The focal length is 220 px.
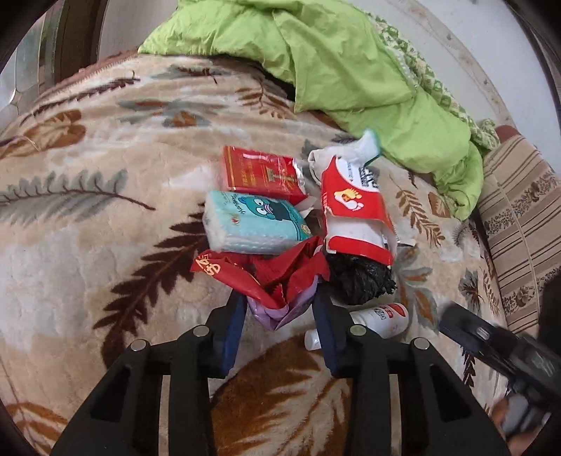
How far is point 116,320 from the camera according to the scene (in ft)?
0.300

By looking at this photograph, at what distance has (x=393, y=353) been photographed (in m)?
0.065

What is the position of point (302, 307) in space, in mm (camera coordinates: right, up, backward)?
(12, -39, -108)

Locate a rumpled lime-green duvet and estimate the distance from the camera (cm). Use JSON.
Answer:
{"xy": [351, 70], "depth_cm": 32.5}

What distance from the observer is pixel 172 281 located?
0.404 feet

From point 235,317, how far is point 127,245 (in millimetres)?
94

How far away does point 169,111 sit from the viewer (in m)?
0.221

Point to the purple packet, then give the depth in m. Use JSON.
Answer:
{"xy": [277, 314], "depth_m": 0.103}

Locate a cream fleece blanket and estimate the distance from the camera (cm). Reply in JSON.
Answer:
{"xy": [105, 196], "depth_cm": 12.9}

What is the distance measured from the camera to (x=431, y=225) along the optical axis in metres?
0.350

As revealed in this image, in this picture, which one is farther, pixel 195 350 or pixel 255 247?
pixel 255 247

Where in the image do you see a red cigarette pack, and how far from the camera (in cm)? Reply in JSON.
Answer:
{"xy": [261, 174], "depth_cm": 18.5}

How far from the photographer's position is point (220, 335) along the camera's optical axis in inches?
2.98

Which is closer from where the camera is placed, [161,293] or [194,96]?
[161,293]

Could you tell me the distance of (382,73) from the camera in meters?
0.359

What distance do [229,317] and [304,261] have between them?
54mm

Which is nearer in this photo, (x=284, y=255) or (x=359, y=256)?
(x=284, y=255)

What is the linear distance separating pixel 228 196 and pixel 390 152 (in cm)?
46.4

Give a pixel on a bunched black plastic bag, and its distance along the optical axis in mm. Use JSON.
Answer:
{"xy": [361, 281], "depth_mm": 155}

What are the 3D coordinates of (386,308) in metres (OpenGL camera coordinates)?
(0.088, -0.061, -0.154)

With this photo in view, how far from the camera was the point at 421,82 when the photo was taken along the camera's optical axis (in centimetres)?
46.3

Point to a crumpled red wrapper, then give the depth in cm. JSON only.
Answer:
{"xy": [259, 274], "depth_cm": 11.1}
